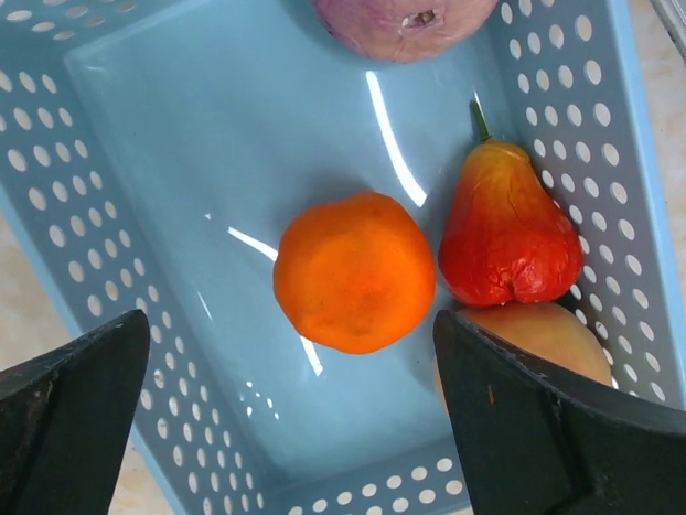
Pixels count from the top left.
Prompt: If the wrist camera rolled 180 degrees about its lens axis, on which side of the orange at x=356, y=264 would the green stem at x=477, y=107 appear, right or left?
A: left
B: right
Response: A: left

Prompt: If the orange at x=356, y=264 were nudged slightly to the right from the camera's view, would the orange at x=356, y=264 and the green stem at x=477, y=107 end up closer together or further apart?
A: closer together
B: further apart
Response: A: closer together

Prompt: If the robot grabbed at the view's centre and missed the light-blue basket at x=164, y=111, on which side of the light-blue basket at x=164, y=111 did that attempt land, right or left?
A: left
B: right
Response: B: right

